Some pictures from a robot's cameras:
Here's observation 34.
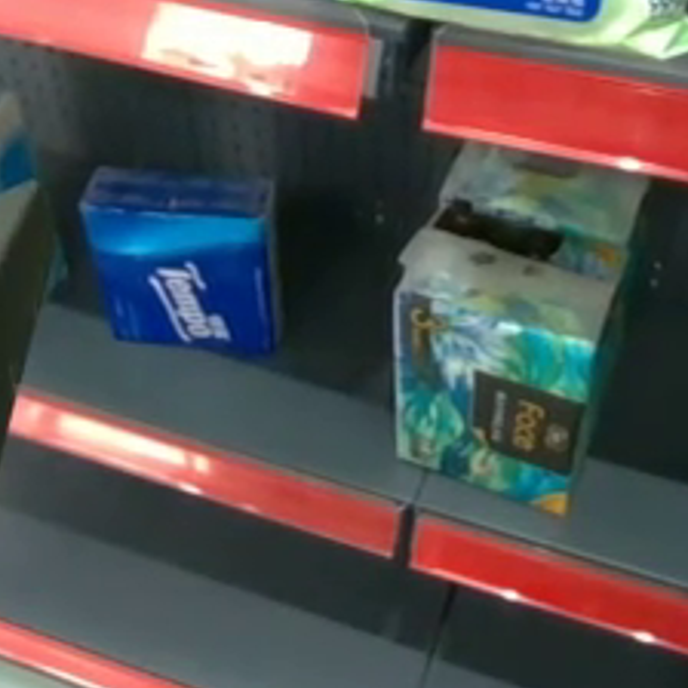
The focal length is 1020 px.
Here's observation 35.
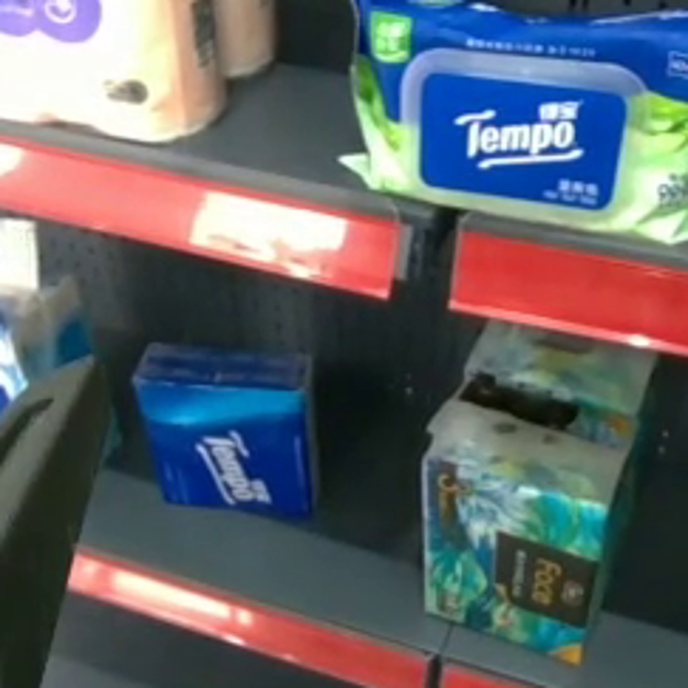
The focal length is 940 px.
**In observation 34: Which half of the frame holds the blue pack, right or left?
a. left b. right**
a.

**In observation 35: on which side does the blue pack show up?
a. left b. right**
a.

